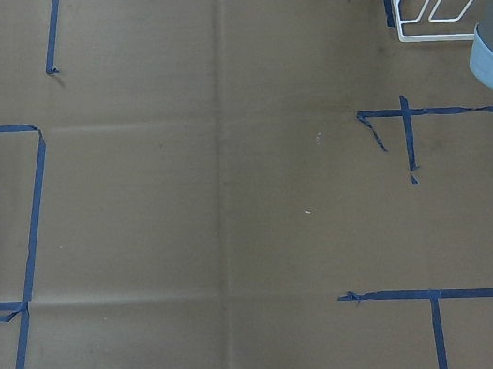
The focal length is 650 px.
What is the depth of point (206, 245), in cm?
81.3
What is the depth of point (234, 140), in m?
0.869
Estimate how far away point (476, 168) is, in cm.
83.7
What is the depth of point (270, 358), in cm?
75.1
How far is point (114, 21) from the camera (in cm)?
96.0
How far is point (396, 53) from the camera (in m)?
0.908
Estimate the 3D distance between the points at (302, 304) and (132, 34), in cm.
44.6
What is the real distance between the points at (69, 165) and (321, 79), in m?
0.362
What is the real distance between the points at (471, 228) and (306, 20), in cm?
36.1
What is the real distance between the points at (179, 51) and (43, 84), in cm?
19.7
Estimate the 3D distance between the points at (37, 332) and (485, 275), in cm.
53.6
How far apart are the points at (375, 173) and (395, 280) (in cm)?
13.7
